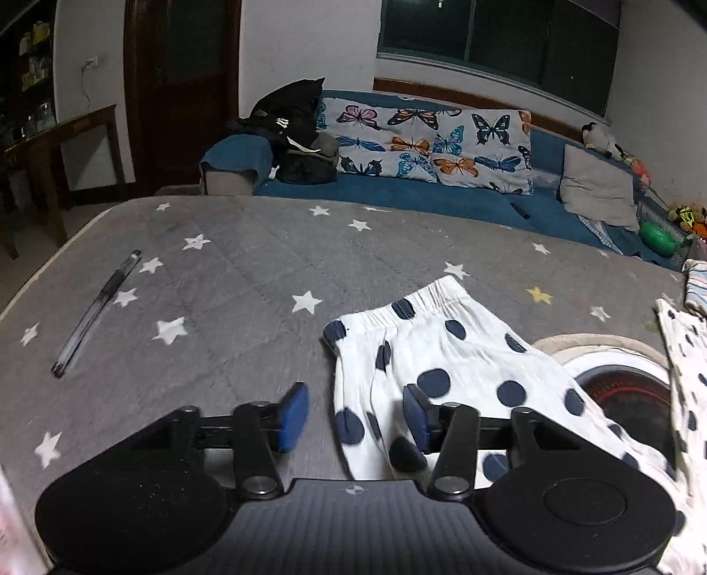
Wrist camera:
The point at column 416, row 160 — depth in cm?
Answer:
146
The point at column 491, row 171 — depth in cm?
Answer:
148
The point at column 243, row 65 — depth in cm?
Answer:
140
The point at column 216, row 321 — depth in cm?
Answer:
24
The point at column 483, row 120 — depth in cm?
Answer:
139
The point at column 461, row 85 — depth in cm?
Answer:
161
Now find how far the point at column 216, row 321 is from the point at column 416, row 160. (in cm)
Answer:
148
